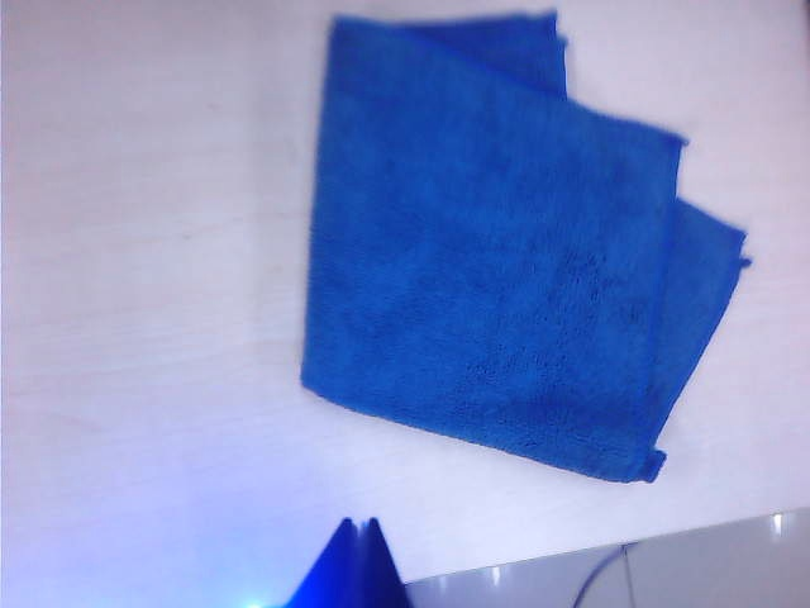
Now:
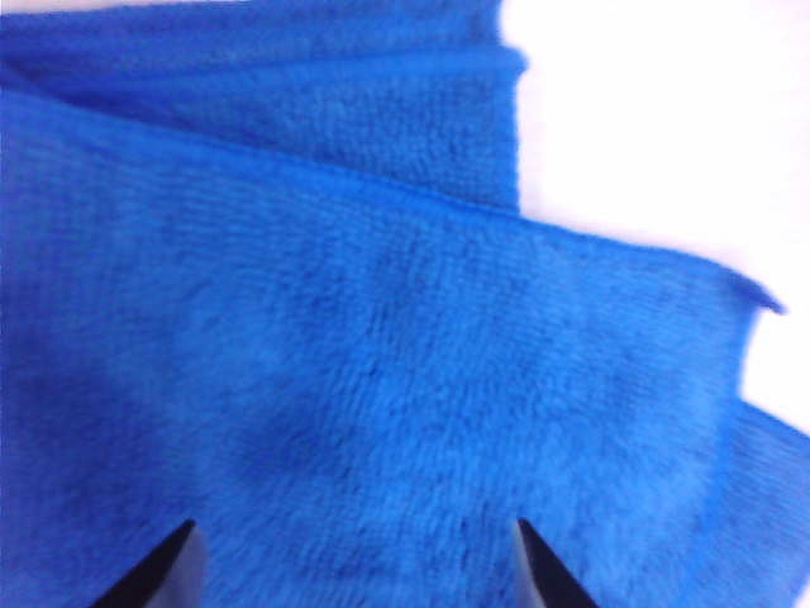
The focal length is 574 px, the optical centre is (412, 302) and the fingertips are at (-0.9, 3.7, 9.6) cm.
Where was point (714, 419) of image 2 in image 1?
[663, 197]
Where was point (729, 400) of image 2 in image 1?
[669, 191]
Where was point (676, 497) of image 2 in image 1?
[648, 231]
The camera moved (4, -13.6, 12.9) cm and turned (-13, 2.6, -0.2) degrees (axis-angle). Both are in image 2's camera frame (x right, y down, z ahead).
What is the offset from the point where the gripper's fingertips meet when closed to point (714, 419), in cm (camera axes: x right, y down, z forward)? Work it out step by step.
In image 1: (663, 197)
Lens distortion: small
Corrected for the turn = (663, 197) rotated by (13, -2.6, 0.2) degrees = (649, 58)
Parallax in y = 58 − 419 = -361 px
Pixels from centre = 58 − 302 = -244 px
Depth = (focal length × move down − pixels from centre × move ahead) / parallax = (574 × (-13.6) − (-244) × 12.9) / (-361) = (-7806.4 − (-3147.6)) / (-361) = -4658.8 / (-361) = 12.9 cm
Right of the camera = (x − centre x) × depth / focal length = (714 − 412) × 12.9 / 574 = 6.8 cm
Down from the camera = (y − centre y) × depth / focal length = (419 − 302) × 12.9 / 574 = 2.6 cm
From the fingertips = (right, down, depth) − fingertips = (6.8, 2.6, 12.9) − (-0.9, 3.7, 9.6) = (7.7, -1.1, 3.3) cm
Between the fingers? no
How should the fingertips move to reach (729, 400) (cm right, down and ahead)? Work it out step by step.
In image 1: (669, 191)
Lens distortion: small
Corrected for the turn = (669, 191) rotated by (13, -2.6, 0.2) degrees = (656, 52)
Parallax in y = 52 − 400 = -348 px
Pixels from centre = 52 − 302 = -250 px
Depth = (focal length × move down − pixels from centre × move ahead) / parallax = (574 × (-13.6) − (-250) × 12.9) / (-348) = (-7806.4 − (-3225)) / (-348) = -4581.4 / (-348) = 13.2 cm
Right of the camera = (x − centre x) × depth / focal length = (729 − 412) × 13.2 / 574 = 7.3 cm
Down from the camera = (y − centre y) × depth / focal length = (400 − 302) × 13.2 / 574 = 2.3 cm
From the fingertips = (right, down, depth) − fingertips = (7.3, 2.3, 13.2) − (-0.9, 3.7, 9.6) = (8.2, -1.4, 3.6) cm
Between the fingers? no
